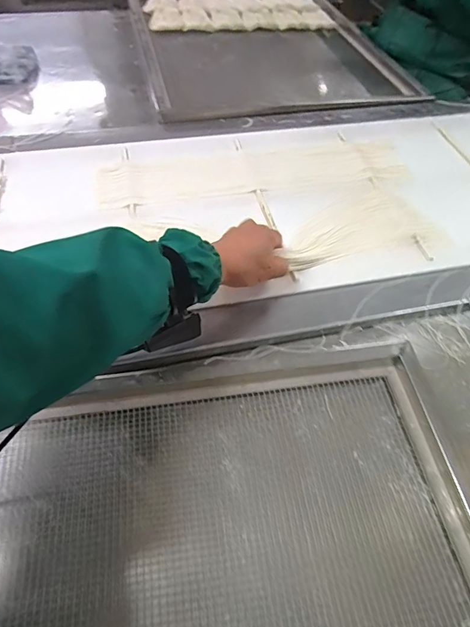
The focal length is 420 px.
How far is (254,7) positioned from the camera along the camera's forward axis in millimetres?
1255

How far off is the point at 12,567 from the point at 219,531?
186mm

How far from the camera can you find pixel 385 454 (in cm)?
44.3

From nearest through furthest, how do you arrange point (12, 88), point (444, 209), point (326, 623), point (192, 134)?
1. point (326, 623)
2. point (444, 209)
3. point (192, 134)
4. point (12, 88)

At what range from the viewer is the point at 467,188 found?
2.270ft

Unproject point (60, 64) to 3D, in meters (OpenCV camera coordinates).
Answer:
(-0.425, -0.606, 1.036)

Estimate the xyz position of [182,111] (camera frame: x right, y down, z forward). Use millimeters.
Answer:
(-105, -405, 849)

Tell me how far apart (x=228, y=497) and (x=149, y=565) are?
93 millimetres

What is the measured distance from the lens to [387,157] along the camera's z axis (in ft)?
2.43

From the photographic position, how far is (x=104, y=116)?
94.5 cm

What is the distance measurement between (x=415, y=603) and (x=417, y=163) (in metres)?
0.65

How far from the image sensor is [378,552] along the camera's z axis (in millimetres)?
381

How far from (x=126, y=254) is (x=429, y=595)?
0.40m

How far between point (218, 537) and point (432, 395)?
286 millimetres

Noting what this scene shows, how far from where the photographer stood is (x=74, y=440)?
446 mm

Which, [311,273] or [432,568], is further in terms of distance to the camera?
[311,273]

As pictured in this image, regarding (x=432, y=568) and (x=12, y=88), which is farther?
(x=12, y=88)

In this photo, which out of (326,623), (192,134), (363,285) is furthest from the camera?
(192,134)

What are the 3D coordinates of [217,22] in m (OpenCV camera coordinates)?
(-0.048, -0.814, 1.186)

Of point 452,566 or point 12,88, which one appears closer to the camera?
point 452,566

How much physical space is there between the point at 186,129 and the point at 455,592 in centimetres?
80.1

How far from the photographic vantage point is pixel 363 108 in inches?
34.32

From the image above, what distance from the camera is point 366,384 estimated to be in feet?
1.60
